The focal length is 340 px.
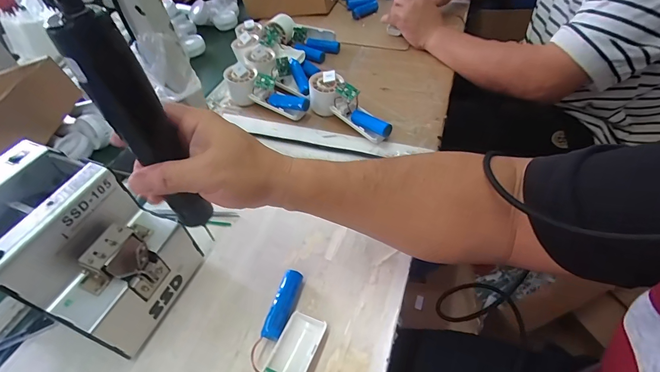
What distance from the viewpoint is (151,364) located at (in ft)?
1.126

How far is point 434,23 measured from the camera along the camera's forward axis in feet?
2.278

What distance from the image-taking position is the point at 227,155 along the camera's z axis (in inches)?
10.64

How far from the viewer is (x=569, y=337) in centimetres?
76.7

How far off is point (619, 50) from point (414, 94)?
0.286 m

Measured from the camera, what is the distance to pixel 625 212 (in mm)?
221

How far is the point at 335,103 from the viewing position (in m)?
0.549

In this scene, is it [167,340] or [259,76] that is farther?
[259,76]

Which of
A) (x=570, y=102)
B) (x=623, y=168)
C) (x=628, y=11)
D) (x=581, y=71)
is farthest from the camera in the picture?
(x=570, y=102)

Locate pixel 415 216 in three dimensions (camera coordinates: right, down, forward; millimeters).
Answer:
(79, 28, 312)

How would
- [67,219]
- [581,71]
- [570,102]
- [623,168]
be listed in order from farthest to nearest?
[570,102], [581,71], [67,219], [623,168]

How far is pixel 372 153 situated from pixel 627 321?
0.347 metres

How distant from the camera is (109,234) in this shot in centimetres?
32.4

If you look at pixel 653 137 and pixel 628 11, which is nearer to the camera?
pixel 628 11

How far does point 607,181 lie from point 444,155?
126 mm

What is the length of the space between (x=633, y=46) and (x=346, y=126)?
0.416m

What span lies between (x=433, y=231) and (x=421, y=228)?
1.1cm

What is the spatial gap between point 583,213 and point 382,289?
20.6 centimetres

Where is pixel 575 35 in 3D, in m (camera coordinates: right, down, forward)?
(0.359, -0.219, 0.494)

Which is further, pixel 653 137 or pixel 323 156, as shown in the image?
pixel 653 137

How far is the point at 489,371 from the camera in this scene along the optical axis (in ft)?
1.532

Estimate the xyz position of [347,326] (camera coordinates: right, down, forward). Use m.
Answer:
(0.019, 0.147, 0.354)

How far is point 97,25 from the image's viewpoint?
20.7cm
